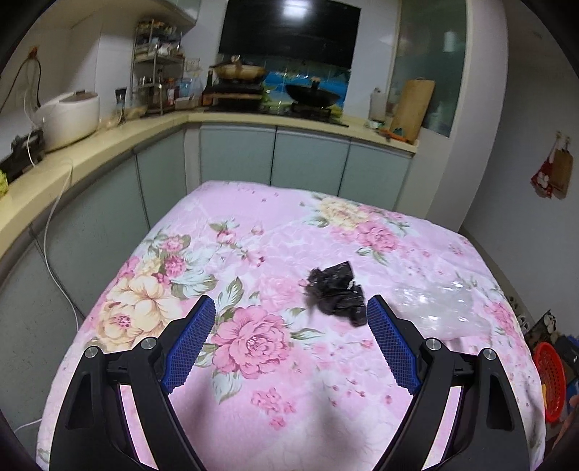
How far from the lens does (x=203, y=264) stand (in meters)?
0.257

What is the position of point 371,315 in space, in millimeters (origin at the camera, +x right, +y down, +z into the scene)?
(42, 38, 105)

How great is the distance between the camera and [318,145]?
98.8 cm

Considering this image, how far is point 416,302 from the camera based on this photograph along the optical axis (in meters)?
0.206

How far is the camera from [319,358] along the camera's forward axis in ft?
0.622

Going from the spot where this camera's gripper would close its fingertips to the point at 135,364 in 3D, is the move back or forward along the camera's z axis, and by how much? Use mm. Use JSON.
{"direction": "back", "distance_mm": 77}

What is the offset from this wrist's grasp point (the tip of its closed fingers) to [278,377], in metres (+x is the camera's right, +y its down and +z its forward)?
(-0.010, 0.084, 0.038)

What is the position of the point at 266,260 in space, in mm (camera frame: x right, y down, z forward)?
(-29, 25, 282)

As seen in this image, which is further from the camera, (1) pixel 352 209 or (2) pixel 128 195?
(2) pixel 128 195

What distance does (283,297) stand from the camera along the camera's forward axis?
241 mm

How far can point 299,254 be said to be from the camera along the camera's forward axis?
11.87 inches

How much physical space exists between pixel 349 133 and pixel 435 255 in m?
0.815

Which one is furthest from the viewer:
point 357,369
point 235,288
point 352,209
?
point 352,209

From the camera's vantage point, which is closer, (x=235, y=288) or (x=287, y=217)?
(x=235, y=288)

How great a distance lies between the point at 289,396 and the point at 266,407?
2.2 centimetres

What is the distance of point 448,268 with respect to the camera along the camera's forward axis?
324 mm

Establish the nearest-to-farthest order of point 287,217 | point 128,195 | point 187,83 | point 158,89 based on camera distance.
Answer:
point 287,217, point 128,195, point 158,89, point 187,83

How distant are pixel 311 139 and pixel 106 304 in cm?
100.4

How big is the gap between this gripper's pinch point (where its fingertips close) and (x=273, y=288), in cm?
12.1

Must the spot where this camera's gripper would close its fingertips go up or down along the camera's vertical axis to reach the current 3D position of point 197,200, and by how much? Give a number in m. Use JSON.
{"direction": "up", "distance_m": 0.104}

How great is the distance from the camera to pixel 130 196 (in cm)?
54.0

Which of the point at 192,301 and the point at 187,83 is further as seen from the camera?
the point at 187,83

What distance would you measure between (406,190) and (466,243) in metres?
0.776

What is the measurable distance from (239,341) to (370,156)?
3.557 ft

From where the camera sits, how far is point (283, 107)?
3.921 ft

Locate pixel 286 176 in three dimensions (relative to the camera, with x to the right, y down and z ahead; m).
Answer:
(-0.016, -0.316, 1.074)

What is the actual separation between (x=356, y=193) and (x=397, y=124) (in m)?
0.516
